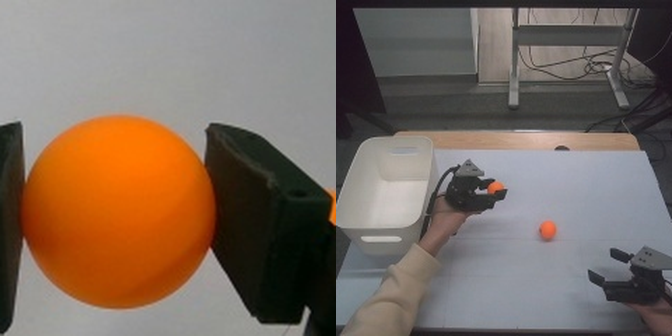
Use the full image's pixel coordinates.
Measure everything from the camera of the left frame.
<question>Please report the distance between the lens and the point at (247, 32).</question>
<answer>14.9 inches</answer>
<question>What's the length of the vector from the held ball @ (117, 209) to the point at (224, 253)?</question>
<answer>1.2 inches</answer>
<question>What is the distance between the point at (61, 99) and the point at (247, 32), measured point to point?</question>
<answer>6.8 inches</answer>
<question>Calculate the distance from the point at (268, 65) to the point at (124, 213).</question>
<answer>11.5 inches</answer>
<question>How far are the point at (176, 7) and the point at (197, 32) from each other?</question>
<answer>1.3 inches</answer>
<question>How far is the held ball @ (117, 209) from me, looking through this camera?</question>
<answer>3.4 inches</answer>
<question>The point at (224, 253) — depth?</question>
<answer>4.0 inches</answer>
